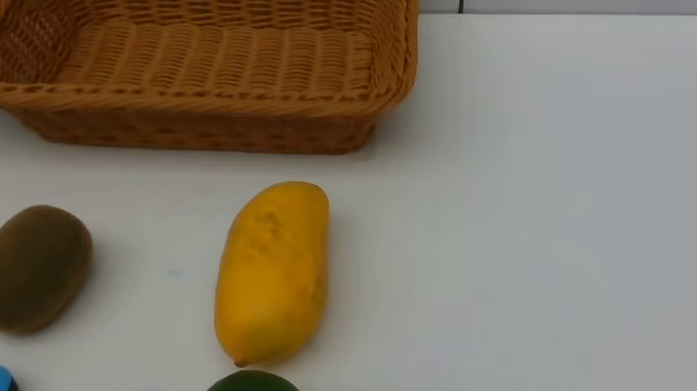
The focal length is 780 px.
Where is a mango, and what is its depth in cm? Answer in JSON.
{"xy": [272, 269], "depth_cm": 40.7}
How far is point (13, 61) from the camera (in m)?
0.526
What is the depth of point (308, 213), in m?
0.447
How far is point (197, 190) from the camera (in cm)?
51.0
